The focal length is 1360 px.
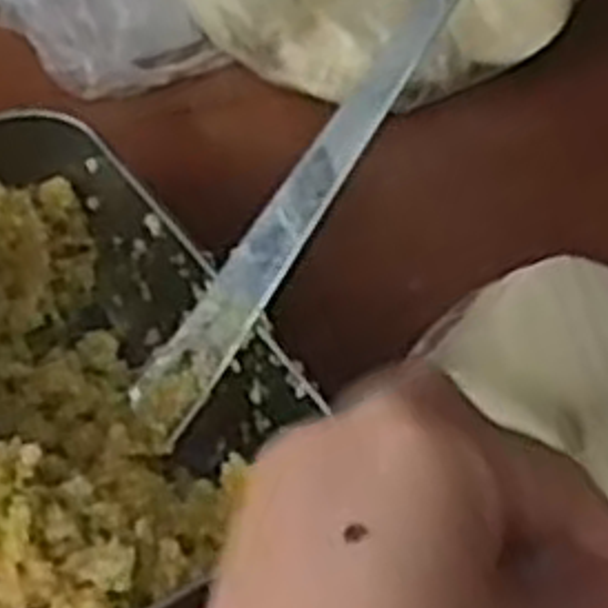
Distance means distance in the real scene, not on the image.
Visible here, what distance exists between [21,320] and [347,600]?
0.225 metres

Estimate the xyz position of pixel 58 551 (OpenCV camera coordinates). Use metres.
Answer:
(-0.064, 0.064, 0.356)

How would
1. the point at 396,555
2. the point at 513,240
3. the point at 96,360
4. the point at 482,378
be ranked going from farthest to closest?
the point at 513,240
the point at 96,360
the point at 482,378
the point at 396,555

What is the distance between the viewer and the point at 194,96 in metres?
0.548

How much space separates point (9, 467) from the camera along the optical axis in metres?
0.359

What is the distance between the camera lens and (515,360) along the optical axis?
0.394 meters

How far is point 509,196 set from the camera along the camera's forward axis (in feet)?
1.708

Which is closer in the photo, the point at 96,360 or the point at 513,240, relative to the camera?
the point at 96,360

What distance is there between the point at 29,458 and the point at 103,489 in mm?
24

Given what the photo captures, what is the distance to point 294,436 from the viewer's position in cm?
26.7

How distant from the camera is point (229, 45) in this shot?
548 millimetres

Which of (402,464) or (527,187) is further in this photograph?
(527,187)

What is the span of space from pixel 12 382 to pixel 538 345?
6.14 inches

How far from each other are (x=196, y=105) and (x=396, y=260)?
0.383 feet

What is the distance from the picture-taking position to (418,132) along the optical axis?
0.531 metres

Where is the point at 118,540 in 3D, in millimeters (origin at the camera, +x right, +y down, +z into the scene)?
(-49, 63, 364)

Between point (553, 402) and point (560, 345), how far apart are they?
2.0 cm

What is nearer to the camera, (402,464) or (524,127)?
(402,464)

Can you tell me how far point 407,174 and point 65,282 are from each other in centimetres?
13.7

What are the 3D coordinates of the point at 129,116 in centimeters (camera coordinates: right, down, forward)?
(-7.0, -7.5, 53.9)

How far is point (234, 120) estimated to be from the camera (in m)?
0.551

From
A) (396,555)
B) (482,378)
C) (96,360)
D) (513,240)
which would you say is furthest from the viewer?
(513,240)

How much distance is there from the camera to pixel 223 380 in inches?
16.34
